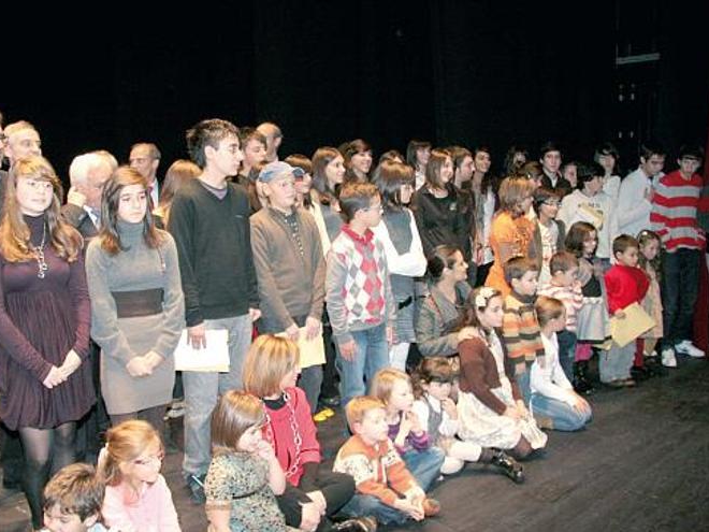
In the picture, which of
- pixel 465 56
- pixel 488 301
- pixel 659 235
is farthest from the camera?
pixel 465 56

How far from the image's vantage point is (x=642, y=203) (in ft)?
20.8

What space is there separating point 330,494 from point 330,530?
0.15m

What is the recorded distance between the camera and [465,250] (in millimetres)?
5347

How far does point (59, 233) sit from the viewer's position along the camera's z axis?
122 inches

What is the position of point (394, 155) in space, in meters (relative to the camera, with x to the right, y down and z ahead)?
(0.23, -0.64, 5.03)

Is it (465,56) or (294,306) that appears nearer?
(294,306)

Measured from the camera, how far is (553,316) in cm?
490

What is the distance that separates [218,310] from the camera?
12.1ft

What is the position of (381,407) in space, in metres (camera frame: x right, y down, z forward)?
(0.11, 0.58, 3.53)

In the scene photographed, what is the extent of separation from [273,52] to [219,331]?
12.3 ft

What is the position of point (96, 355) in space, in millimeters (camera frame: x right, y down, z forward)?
(-1287, 444, 4225)

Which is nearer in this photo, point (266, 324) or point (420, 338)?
point (266, 324)

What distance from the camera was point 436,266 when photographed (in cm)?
476

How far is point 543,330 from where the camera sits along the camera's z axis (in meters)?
4.92

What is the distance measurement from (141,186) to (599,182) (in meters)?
3.87

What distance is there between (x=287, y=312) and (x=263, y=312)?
0.11m

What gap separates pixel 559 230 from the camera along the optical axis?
19.1ft

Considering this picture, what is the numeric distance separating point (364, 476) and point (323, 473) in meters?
0.18

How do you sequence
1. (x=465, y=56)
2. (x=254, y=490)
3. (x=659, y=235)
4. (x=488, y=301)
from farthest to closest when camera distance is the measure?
(x=465, y=56)
(x=659, y=235)
(x=488, y=301)
(x=254, y=490)

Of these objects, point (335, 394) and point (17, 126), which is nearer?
point (17, 126)

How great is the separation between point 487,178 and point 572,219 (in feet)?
2.73

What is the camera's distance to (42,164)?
3021 millimetres
